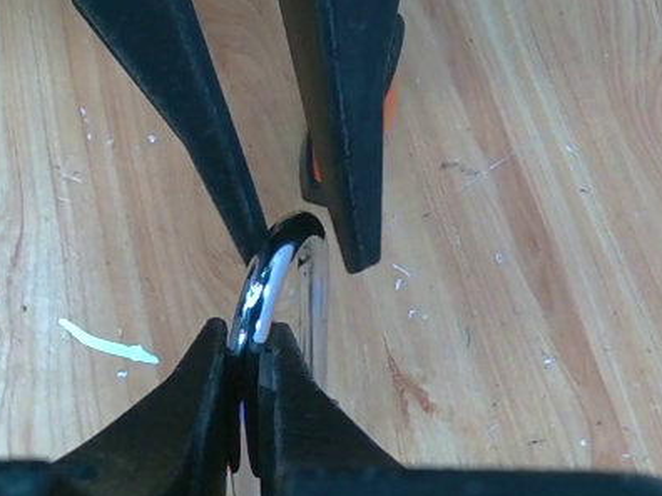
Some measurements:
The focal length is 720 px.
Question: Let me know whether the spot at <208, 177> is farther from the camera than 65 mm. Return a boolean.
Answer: true

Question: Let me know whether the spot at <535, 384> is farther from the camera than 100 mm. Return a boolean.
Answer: true

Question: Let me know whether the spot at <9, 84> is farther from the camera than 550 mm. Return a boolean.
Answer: false

